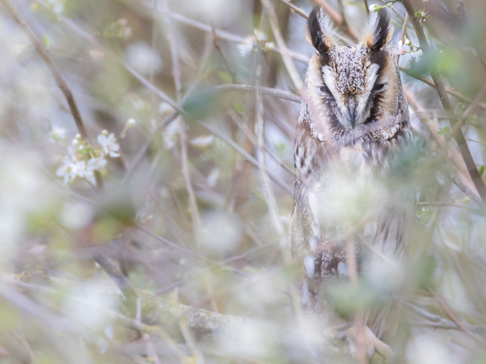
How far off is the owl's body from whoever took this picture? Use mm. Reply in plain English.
Maybe 582 millimeters.
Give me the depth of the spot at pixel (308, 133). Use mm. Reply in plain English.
The camera is 609 millimeters from the spot at pixel (308, 133).
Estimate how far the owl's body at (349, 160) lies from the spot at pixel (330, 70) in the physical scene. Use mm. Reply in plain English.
97 millimeters or so.
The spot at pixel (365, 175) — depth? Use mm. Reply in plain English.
The camera is 571 millimeters from the spot at pixel (365, 175).
